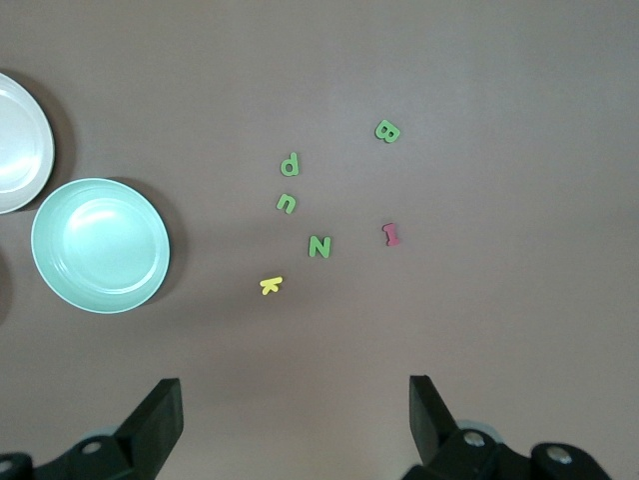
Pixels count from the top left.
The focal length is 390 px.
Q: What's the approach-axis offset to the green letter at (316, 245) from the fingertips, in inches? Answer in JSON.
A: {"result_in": 16.3}
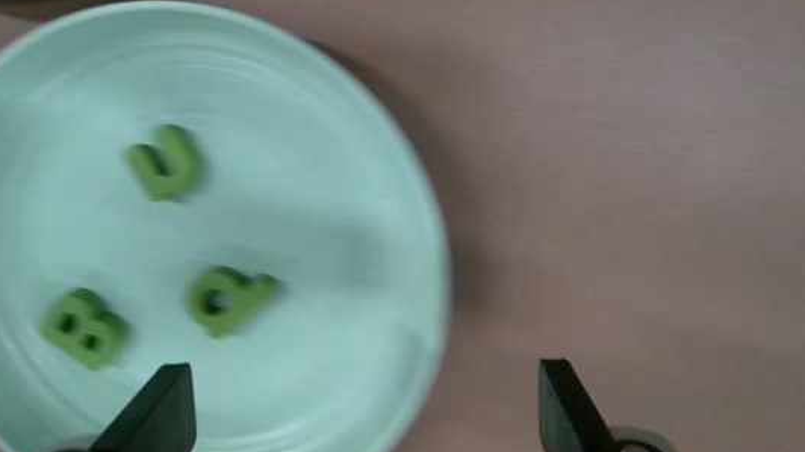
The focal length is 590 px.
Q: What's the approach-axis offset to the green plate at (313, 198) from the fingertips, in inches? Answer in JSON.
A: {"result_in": 2.5}
